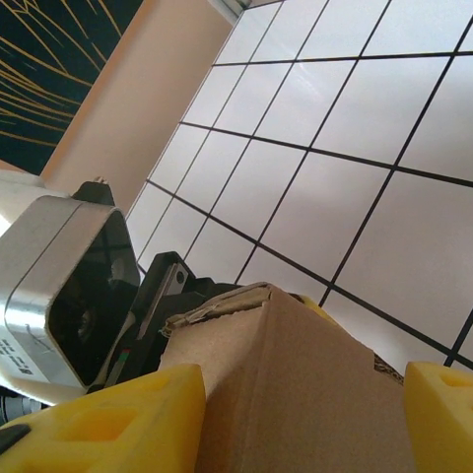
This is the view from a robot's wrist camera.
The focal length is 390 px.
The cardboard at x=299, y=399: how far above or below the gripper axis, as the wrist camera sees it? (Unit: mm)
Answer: 7 millimeters down
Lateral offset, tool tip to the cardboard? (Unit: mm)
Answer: 1 millimeter left
